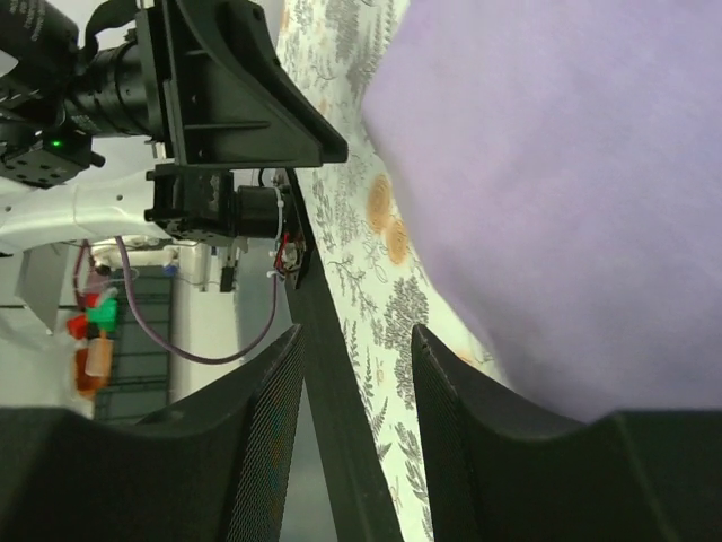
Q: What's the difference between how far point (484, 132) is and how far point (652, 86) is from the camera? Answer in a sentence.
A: With point (652, 86) set to zero depth, point (484, 132) sits at 2.2 in.
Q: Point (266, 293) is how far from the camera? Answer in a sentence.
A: Seen from the camera, point (266, 293) lies at a depth of 27.1 in.
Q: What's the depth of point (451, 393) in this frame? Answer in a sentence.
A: From the look of it, point (451, 393) is 3.4 in from the camera.
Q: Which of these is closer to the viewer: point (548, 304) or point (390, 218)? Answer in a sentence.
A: Depth-wise, of point (548, 304) and point (390, 218), the nearer is point (548, 304).
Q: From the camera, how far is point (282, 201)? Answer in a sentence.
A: Point (282, 201) lies at roughly 20.2 in from the camera.
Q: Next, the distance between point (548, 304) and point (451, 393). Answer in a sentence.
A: From point (548, 304) to point (451, 393) it is 2.8 in.
